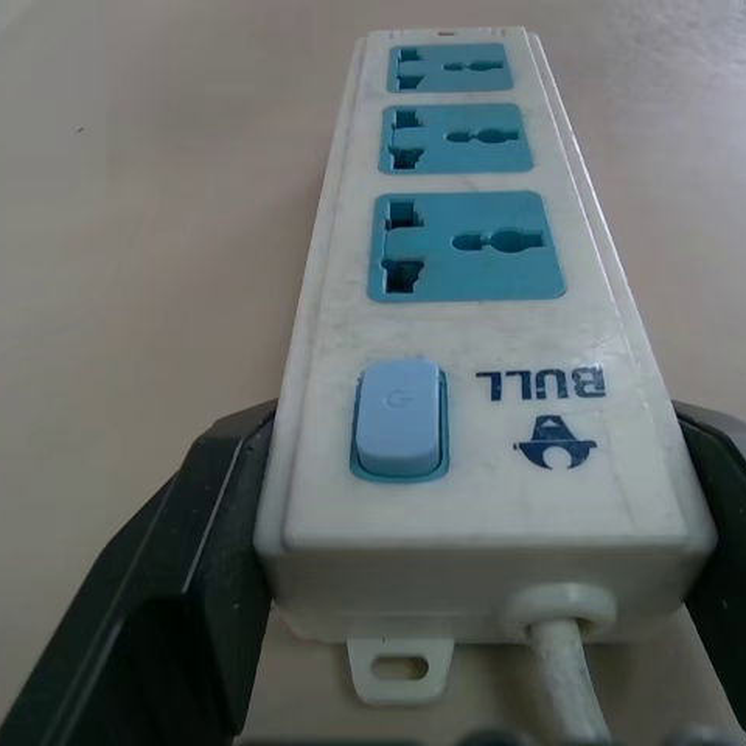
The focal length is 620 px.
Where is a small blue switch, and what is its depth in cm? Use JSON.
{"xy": [400, 418], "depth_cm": 8.1}
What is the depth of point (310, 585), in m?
0.079
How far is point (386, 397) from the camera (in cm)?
8.4
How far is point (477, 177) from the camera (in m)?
0.128
